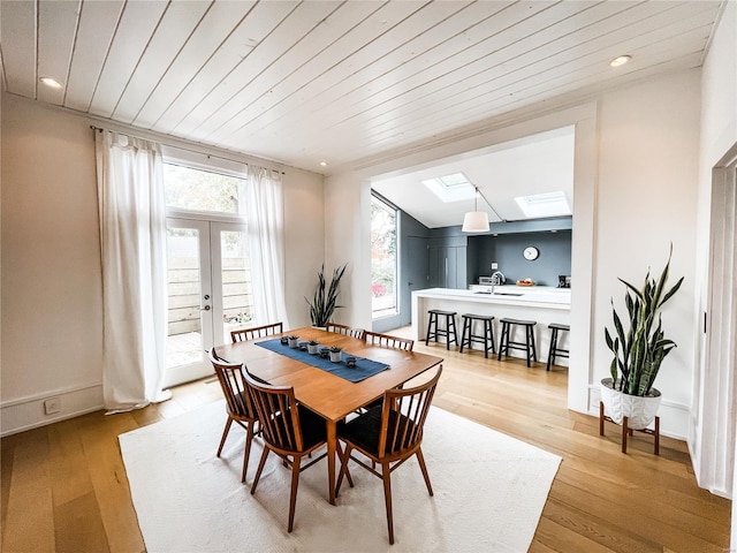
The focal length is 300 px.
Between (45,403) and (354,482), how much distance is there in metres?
2.88

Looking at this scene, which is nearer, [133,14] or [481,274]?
[133,14]

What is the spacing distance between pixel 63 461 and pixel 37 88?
287 centimetres

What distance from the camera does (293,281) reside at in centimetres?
444

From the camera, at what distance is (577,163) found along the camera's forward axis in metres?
2.68

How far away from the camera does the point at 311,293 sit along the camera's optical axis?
467 centimetres

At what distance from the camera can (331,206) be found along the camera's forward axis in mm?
4754

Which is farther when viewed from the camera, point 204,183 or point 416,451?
point 204,183

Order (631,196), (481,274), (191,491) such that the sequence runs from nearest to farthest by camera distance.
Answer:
(191,491) < (631,196) < (481,274)

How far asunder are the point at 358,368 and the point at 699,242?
260 cm

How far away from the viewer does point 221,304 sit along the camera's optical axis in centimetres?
385

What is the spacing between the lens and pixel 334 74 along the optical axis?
86.2 inches

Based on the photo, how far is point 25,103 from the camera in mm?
2523

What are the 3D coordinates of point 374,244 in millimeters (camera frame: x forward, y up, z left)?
(6598, 696, -139)

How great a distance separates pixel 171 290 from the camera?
3.46 m

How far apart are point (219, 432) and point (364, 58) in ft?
10.2

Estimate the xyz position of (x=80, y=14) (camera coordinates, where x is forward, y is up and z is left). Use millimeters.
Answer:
(1637, 1429, 1573)

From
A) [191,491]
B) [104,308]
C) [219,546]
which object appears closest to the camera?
[219,546]

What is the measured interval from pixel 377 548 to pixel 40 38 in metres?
3.47

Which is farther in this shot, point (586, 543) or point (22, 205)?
point (22, 205)

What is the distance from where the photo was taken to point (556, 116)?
2711 mm

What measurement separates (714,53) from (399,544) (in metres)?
3.36

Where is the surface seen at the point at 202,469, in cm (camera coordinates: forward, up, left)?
(210, -135, 116)
